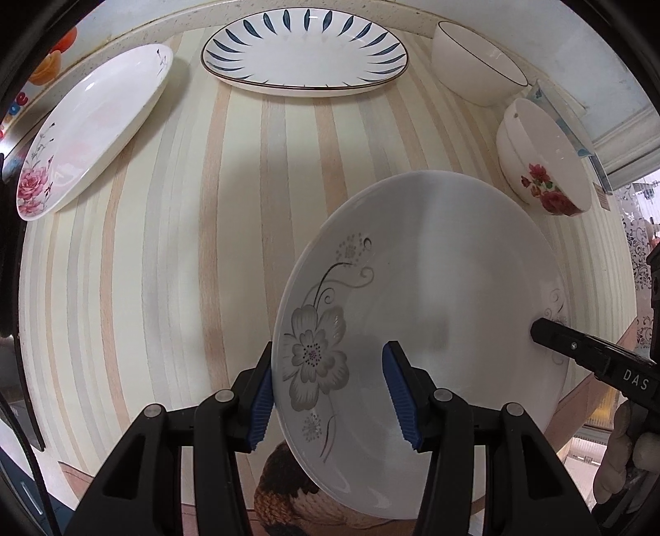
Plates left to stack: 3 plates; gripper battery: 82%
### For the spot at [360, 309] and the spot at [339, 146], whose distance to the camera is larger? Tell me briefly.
The spot at [339, 146].

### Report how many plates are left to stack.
There are 3 plates left to stack.

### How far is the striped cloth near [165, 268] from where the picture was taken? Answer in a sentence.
It's roughly 12.1 centimetres from the lens.

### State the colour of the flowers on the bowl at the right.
Red.

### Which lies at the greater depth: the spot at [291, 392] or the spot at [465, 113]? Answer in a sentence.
I think the spot at [465, 113].

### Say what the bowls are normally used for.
Holding food.

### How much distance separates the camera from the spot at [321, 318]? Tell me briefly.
Roughly 11.7 centimetres from the viewpoint.

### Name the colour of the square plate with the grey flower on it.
It's round-edged, not square; it's white.

